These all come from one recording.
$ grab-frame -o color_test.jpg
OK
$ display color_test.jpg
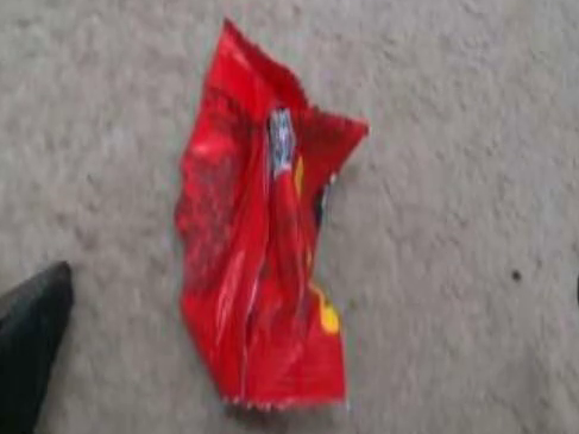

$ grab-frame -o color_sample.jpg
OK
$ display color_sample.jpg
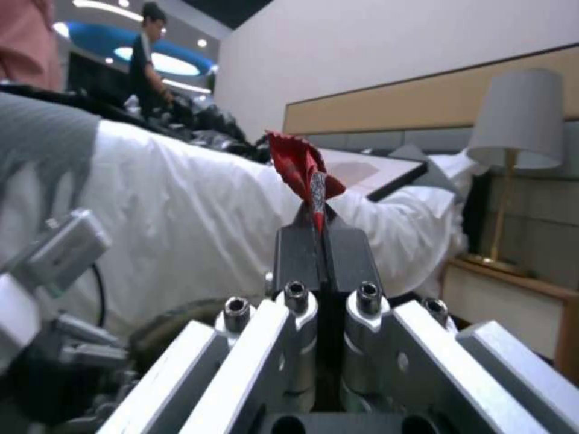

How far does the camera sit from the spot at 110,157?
47.3 cm.
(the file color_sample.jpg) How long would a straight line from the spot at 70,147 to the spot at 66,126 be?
3.0 cm.
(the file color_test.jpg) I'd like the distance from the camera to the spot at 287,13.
18.0 cm.
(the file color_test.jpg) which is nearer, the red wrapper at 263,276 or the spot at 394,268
The red wrapper at 263,276.
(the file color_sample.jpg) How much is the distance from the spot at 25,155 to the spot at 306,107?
185.3 cm.
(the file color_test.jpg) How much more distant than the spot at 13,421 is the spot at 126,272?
3.7 cm.
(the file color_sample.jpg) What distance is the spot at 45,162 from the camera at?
42.0 cm.
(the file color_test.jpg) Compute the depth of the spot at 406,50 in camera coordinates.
19.3 cm.
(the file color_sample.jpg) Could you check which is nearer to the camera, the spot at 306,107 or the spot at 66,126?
The spot at 66,126.
